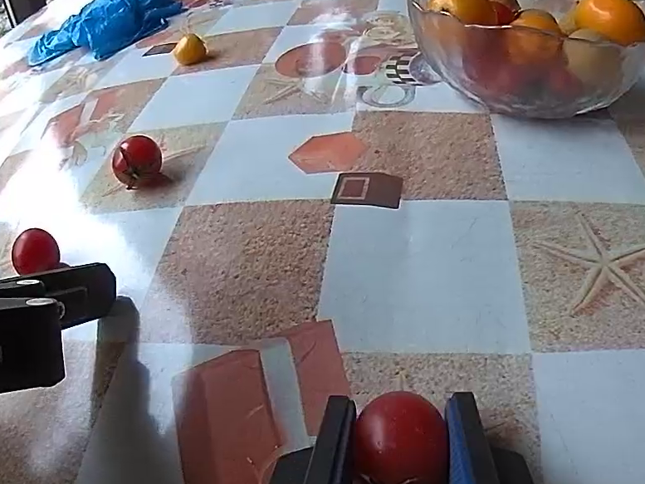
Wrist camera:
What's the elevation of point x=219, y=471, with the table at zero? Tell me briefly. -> Relative to the table, the height of point x=219, y=471 is 0.0 cm.
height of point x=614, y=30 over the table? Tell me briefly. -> Measured up from the table, point x=614, y=30 is at 4.2 cm.
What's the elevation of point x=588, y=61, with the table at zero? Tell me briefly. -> Point x=588, y=61 is 3.8 cm above the table.
